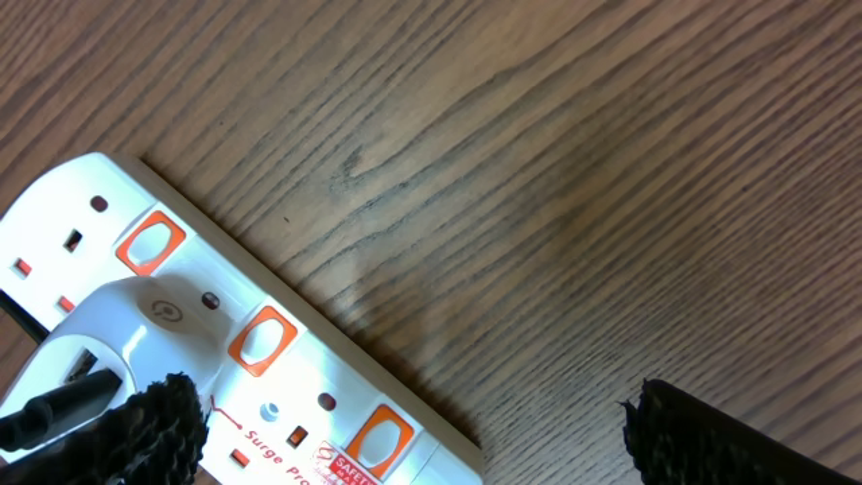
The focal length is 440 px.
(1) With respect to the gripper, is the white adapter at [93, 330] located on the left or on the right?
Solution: left
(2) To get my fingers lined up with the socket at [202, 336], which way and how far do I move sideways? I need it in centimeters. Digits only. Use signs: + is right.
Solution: -7.1
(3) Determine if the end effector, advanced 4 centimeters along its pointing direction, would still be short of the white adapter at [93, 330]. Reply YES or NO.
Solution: NO
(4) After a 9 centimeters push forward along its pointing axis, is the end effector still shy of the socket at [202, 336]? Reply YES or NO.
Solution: NO
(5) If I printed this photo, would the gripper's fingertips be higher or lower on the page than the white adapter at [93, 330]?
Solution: lower
